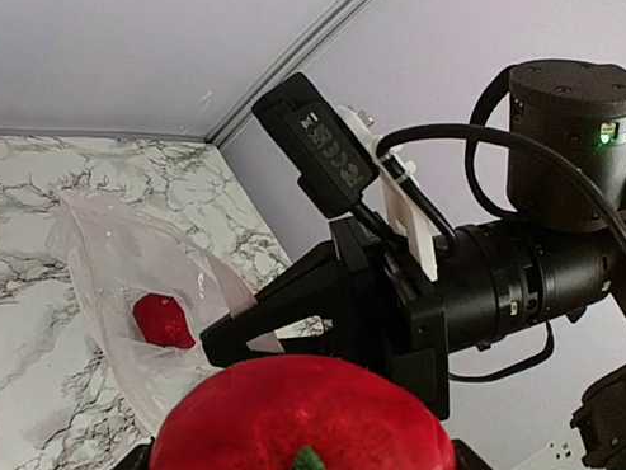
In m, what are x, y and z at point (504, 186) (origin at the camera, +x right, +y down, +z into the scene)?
(0.299, -0.077, 0.621)

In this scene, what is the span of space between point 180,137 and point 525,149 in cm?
69.3

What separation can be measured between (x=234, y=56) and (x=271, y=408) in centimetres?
67.8

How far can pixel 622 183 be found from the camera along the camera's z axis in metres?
0.14

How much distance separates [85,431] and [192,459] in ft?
1.10

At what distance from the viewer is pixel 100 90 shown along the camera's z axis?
52.6 centimetres

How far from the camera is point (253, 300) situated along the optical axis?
190 millimetres

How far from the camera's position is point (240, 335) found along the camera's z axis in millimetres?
188

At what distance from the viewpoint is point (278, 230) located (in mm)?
797

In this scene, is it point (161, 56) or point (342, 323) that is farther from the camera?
point (161, 56)

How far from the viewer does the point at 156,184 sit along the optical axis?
0.60 m

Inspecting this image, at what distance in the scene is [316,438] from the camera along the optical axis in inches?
2.74

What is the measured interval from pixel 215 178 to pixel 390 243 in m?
0.60

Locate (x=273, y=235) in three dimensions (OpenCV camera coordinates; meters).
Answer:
(-0.070, 0.001, 0.765)

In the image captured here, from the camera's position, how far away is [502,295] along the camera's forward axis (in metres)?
0.17

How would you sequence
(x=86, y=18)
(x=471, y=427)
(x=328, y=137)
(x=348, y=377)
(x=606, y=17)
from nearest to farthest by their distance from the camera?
(x=348, y=377) < (x=328, y=137) < (x=86, y=18) < (x=606, y=17) < (x=471, y=427)

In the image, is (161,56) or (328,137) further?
(161,56)

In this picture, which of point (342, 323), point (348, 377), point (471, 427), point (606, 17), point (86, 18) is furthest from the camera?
point (471, 427)

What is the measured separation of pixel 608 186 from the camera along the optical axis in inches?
5.62

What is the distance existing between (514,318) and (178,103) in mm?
642

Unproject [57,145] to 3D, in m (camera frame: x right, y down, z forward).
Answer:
(-0.337, -0.121, 0.491)

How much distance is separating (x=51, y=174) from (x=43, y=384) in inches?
10.45

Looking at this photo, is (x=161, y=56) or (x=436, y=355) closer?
(x=436, y=355)
